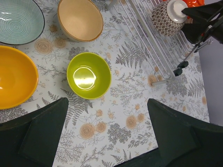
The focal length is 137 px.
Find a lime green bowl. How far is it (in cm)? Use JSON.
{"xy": [88, 74], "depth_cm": 36.8}
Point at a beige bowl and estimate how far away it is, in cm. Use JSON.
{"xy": [79, 19], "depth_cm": 36.6}
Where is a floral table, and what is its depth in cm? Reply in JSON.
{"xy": [122, 132], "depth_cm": 40.8}
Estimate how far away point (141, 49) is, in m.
0.49
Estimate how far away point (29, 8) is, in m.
0.28
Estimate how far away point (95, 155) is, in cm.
35.8
